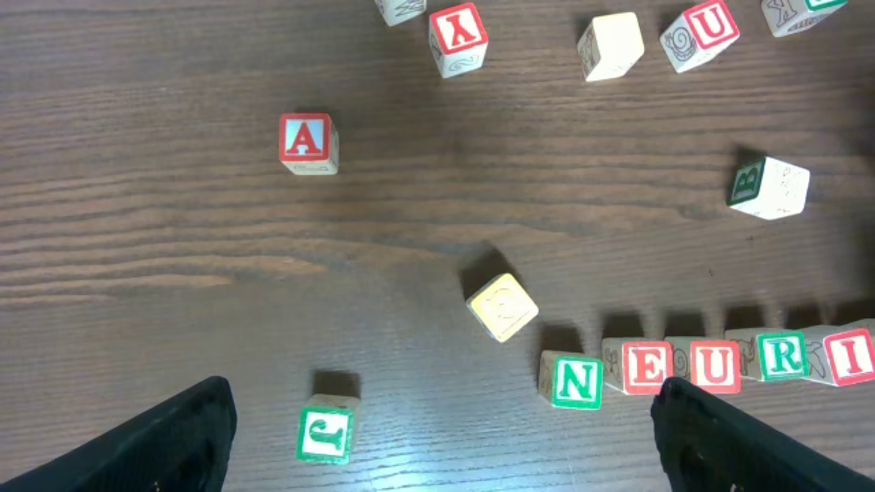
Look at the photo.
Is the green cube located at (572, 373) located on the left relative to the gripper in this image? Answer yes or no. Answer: no
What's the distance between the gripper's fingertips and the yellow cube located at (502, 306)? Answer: approximately 16.9 cm
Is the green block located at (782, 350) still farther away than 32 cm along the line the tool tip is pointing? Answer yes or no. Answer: no
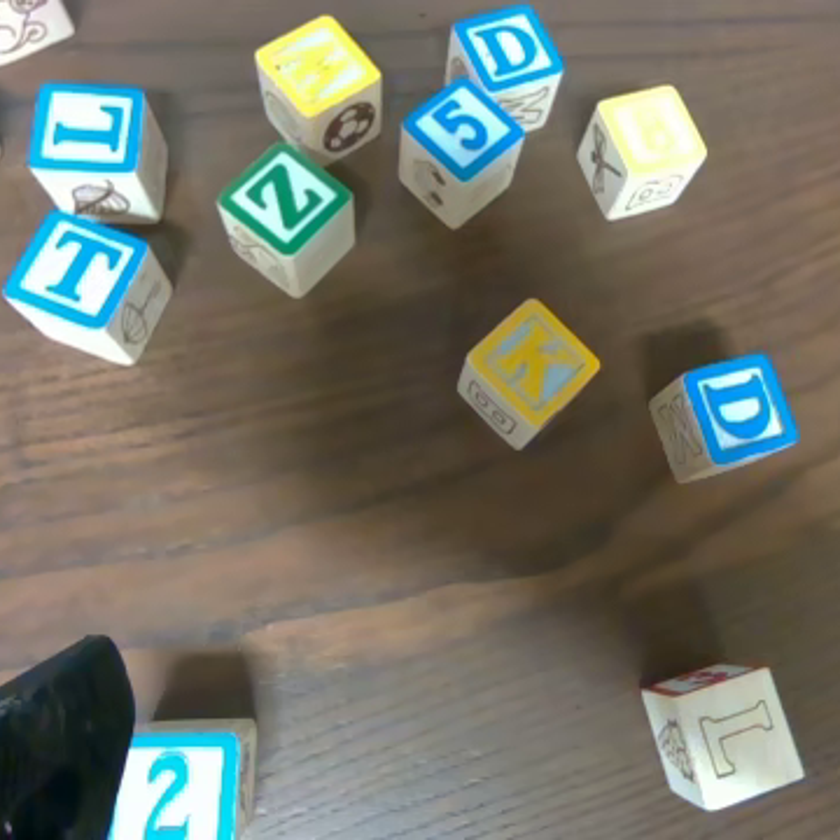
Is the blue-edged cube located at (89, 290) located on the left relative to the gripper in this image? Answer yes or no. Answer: yes
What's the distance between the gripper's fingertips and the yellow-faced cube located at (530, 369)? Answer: approximately 13.9 cm
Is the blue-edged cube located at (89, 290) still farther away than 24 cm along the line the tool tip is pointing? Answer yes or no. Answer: no
